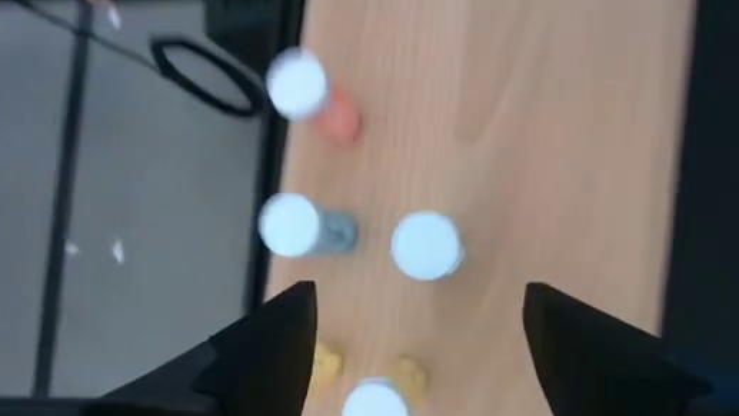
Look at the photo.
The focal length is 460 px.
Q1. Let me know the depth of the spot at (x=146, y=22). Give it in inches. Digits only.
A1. 56.9

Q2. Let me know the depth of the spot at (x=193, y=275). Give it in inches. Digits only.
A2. 51.7

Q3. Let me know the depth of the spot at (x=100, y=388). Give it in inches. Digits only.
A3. 53.6

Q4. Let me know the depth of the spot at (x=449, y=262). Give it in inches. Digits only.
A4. 7.0

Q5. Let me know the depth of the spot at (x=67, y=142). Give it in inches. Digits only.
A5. 58.5

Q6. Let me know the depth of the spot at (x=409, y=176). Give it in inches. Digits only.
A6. 9.7

